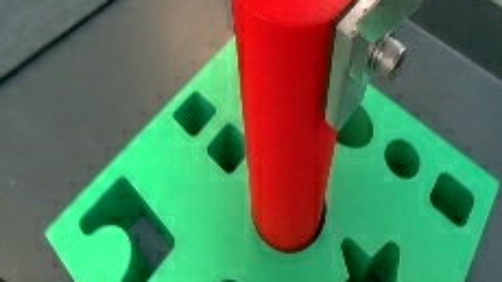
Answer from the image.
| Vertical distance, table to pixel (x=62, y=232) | 48 mm. |
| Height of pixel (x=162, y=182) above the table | 48 mm. |
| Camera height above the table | 264 mm. |
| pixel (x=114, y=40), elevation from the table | 0 mm. |
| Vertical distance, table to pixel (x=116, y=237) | 48 mm. |
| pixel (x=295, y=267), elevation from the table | 49 mm. |
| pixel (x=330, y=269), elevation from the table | 49 mm. |
